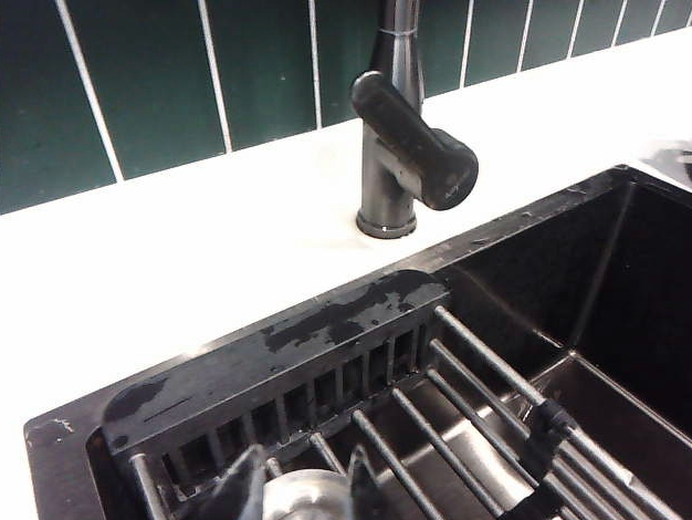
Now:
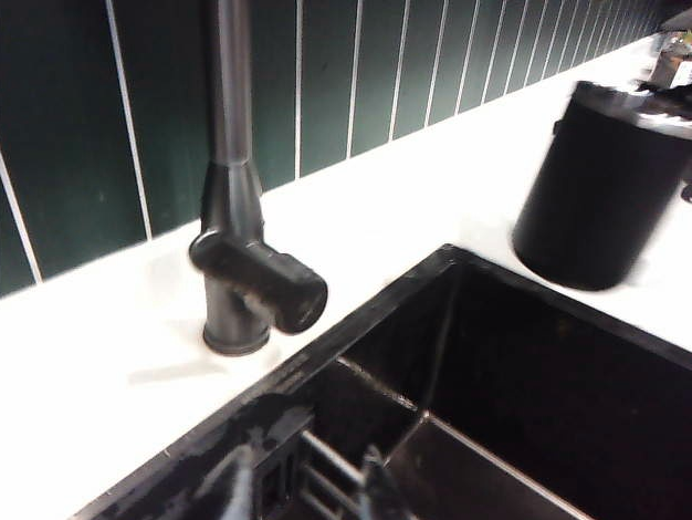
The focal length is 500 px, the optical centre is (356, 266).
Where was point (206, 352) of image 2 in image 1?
[357, 233]
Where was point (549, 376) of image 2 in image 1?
out of view
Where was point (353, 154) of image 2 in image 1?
[524, 68]
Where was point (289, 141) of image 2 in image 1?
[457, 44]
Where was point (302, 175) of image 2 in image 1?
[466, 84]
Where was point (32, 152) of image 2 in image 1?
[232, 26]
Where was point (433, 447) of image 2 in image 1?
[576, 385]
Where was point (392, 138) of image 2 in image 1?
[571, 56]
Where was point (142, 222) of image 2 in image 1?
[314, 108]
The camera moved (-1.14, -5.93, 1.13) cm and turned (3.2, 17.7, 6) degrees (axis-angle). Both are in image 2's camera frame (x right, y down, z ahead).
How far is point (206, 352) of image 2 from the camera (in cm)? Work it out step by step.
Same point in image 1: (357, 233)
Lens distortion: small
Corrected for the turn = (357, 233) rotated by (-3.2, -17.7, -6) degrees = (196, 269)
Disparity in y = 269 - 352 = -83 px
Pixels from centre = 269 - 266 = 3 px
Depth = (focal length * move down - pixels from centre * move ahead) / disparity = (500 * (-5.93) - 3 * 1.13) / (-83) = (-2965 - 3.39) / (-83) = -2968.39 / (-83) = 35.8 cm
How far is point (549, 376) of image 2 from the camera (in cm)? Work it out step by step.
Same point in image 1: out of view, so can't triangulate
Depth ~ 46.4 cm
